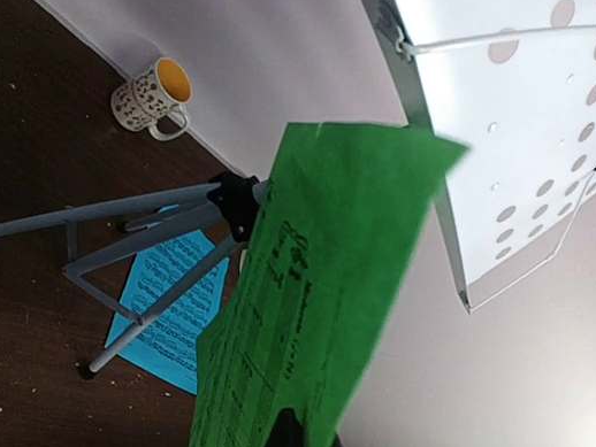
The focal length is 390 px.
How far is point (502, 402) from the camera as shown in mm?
659

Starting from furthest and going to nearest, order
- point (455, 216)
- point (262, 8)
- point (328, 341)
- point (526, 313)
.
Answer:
point (526, 313)
point (262, 8)
point (455, 216)
point (328, 341)

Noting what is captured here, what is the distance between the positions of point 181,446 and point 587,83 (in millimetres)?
654

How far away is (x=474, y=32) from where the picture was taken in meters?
0.136

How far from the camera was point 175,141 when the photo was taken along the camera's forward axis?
739 mm

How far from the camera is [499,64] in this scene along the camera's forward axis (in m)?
0.158

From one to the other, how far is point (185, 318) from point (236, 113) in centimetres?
43.4

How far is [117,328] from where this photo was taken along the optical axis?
19.28 inches

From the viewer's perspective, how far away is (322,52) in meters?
0.679

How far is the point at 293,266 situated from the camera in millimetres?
107

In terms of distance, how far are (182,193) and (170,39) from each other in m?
0.460

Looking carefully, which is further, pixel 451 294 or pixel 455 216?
pixel 451 294

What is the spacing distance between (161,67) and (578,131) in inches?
23.24

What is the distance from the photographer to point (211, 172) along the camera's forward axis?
82.4 cm

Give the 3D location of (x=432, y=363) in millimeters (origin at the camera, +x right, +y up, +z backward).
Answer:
(291, -305, -772)

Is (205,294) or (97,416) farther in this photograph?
(205,294)

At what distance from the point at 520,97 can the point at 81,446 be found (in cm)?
55.1

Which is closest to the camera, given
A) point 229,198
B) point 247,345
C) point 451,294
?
point 247,345

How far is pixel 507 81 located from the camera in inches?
6.65

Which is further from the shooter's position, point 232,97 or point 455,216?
point 232,97

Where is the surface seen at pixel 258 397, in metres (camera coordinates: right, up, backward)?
(-0.012, -0.052, -0.107)

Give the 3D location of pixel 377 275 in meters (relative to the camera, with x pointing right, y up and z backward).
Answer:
(0.016, -0.011, -0.077)

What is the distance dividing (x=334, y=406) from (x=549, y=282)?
83.5cm
